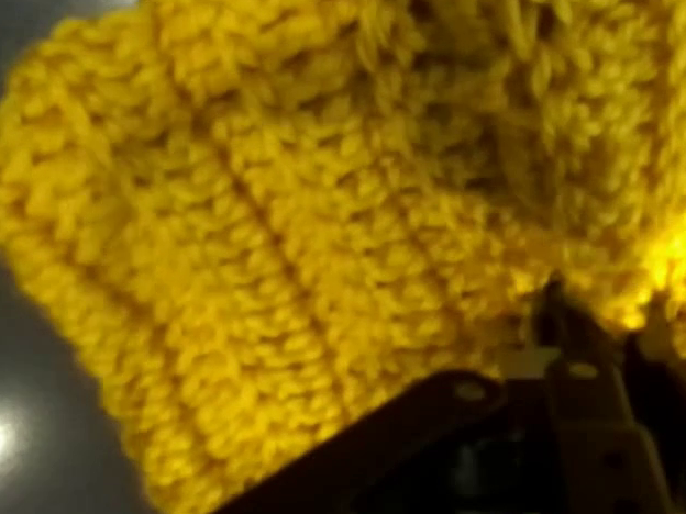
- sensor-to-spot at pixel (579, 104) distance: 131 mm.
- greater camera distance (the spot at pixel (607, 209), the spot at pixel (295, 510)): The spot at pixel (607, 209).
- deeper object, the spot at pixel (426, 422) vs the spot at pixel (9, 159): The spot at pixel (9, 159).
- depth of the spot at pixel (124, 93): 144 mm.
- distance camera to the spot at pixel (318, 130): 147 mm.
